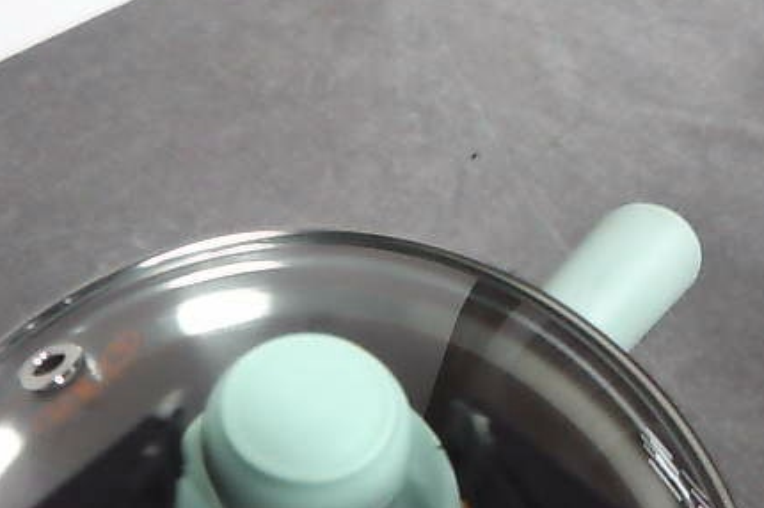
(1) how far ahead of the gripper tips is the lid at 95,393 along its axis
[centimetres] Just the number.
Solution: 4.7
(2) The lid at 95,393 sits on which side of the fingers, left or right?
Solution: left
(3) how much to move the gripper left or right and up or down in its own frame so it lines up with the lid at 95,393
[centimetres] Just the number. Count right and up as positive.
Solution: -5.0, -2.3
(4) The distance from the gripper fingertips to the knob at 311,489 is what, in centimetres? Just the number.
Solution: 1.6
